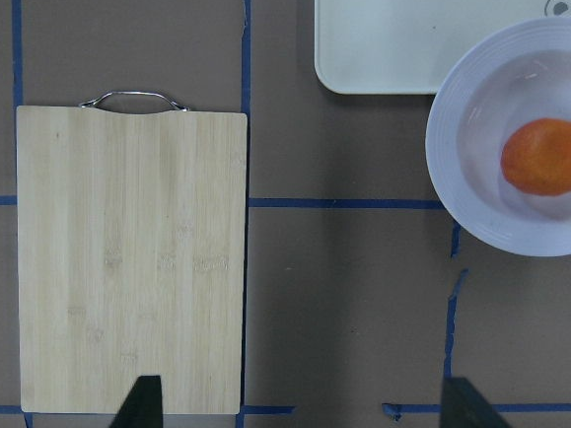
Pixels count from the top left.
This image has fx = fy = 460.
Input: Measure how far the white round plate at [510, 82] is from the gripper's fingertips. Answer in millimeters.
Output: 410
